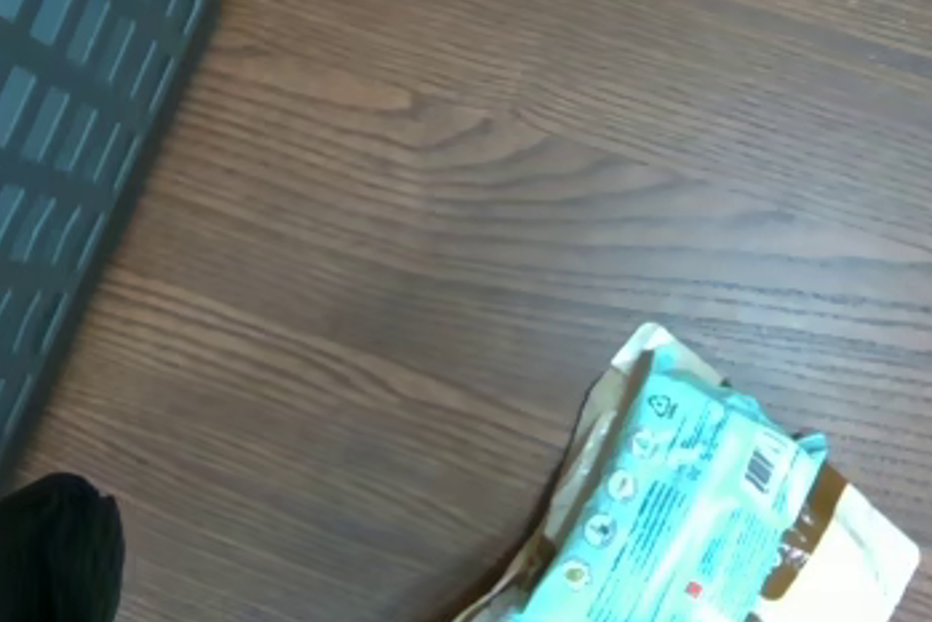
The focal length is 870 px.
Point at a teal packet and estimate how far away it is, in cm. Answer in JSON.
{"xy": [642, 601], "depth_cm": 33.0}
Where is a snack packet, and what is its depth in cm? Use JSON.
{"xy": [714, 567], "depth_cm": 33.2}
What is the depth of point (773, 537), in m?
0.34
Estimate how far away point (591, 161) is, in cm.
40.7
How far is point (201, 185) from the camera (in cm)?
41.4
